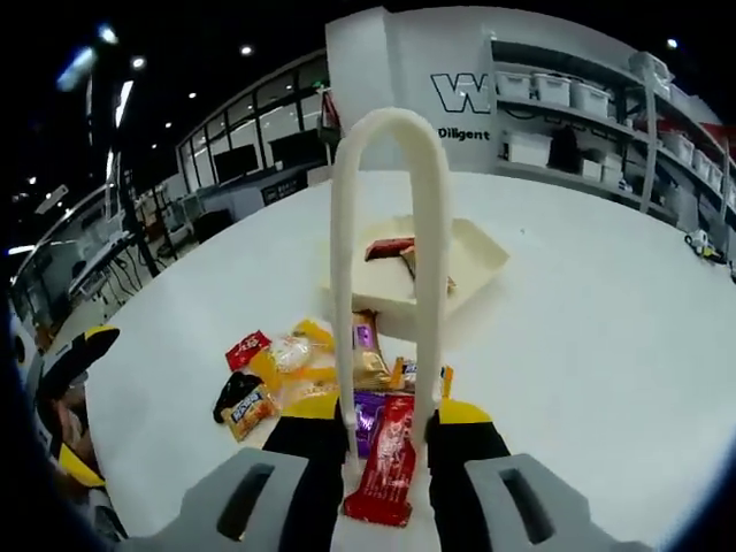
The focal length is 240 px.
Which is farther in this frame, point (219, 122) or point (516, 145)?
point (219, 122)

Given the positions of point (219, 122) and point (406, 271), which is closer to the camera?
point (406, 271)

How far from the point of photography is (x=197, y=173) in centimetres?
399.1

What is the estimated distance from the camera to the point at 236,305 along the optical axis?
26.6 cm

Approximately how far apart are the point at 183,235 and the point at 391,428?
4.725 meters

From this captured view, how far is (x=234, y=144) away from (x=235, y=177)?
2358mm

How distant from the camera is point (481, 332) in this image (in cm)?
19.6

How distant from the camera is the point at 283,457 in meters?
0.054

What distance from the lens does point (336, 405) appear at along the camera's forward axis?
0.297 ft

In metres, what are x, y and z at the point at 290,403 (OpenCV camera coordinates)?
(-0.062, 0.079, 0.144)

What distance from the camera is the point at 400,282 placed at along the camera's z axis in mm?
261

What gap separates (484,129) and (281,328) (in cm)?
256.7

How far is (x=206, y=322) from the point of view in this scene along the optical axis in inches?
9.59

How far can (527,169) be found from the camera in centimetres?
149.1

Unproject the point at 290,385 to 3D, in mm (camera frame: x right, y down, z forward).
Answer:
(-66, 71, 158)

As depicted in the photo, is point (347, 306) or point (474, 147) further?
point (474, 147)

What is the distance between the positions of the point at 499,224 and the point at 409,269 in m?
0.225

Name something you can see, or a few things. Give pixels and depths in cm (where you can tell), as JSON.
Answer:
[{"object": "red packet", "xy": [384, 460], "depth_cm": 9.8}, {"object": "round white table", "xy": [598, 345]}, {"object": "shallow pale yellow tray", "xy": [476, 259], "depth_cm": 27.9}]
